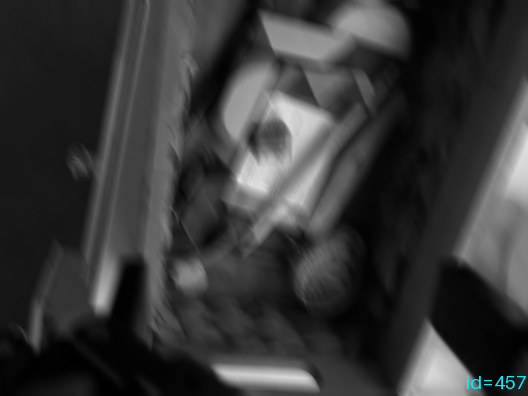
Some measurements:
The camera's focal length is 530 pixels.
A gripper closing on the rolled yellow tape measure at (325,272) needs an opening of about 7.0 centimeters.
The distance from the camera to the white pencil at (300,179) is 39.8 centimeters.
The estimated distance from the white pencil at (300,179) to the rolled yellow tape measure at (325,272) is 7.9 centimeters.
